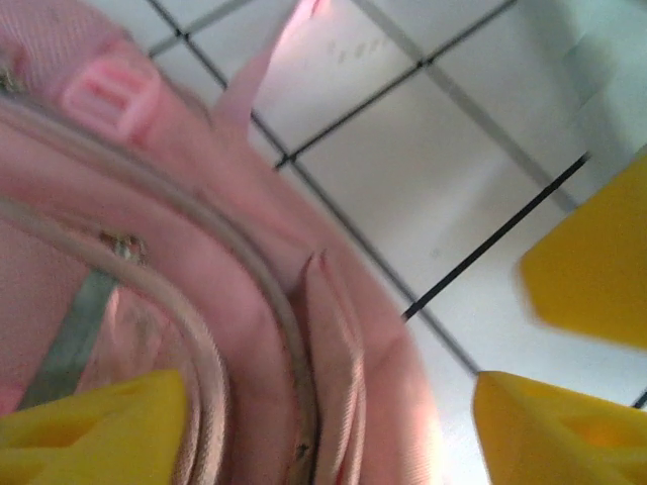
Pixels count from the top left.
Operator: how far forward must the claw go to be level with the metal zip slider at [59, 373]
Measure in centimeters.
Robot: ~1.3 cm.
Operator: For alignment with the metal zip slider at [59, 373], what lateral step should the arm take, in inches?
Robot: Left: 2.9 in.
